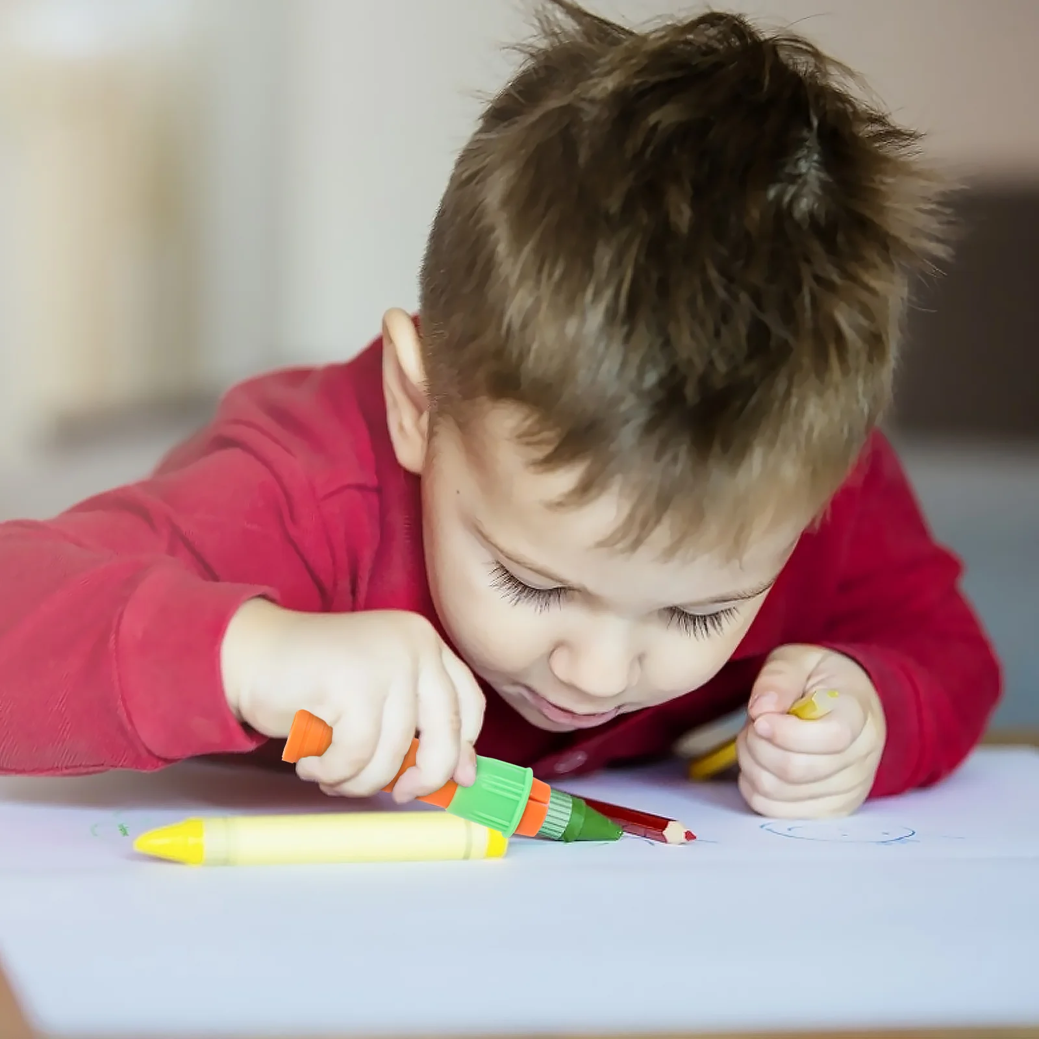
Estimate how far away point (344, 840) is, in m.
0.771
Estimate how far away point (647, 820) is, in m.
0.822
